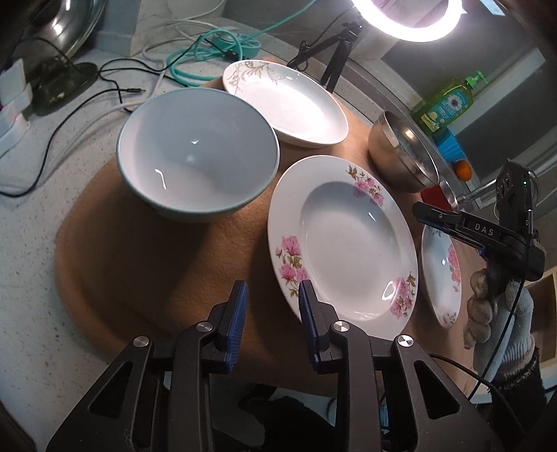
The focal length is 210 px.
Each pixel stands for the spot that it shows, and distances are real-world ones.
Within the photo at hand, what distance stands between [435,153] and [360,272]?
0.522 m

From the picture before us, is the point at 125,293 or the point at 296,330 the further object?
the point at 296,330

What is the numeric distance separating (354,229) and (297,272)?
0.104m

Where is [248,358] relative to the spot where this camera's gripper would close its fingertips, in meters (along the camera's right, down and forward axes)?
(-0.020, 0.063, 0.011)

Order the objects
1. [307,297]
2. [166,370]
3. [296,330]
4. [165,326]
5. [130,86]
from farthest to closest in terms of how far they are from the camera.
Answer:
[130,86] > [296,330] > [165,326] > [307,297] > [166,370]

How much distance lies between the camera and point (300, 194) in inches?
7.23

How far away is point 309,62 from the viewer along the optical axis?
40.6 cm

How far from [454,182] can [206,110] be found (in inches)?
27.95

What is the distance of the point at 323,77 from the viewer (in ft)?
1.354

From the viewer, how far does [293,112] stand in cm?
26.3

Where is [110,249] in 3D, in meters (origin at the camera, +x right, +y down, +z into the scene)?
(-0.121, 0.014, 0.123)

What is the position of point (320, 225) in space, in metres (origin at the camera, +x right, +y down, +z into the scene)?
(0.043, -0.005, 0.201)

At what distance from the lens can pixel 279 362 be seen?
0.489 ft

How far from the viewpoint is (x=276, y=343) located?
153mm

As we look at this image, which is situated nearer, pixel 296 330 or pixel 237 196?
pixel 237 196

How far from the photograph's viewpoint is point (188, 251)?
15.1 centimetres

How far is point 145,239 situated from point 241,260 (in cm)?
7.7

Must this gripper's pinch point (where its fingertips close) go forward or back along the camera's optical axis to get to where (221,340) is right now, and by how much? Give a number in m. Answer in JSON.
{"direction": "back", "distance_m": 0.058}

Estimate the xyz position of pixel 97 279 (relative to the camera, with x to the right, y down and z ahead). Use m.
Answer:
(-0.128, 0.035, 0.112)

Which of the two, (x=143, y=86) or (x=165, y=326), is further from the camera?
(x=143, y=86)

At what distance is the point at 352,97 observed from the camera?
0.442 metres

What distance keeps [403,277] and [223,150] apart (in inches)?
9.03

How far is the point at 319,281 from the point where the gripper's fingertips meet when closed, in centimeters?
6.1

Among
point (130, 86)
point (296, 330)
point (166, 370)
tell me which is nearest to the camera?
point (166, 370)

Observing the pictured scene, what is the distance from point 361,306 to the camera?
0.185 m

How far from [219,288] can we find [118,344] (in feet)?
0.304

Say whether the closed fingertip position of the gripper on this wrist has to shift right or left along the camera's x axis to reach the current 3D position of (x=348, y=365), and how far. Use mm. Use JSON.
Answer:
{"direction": "right", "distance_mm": 24}
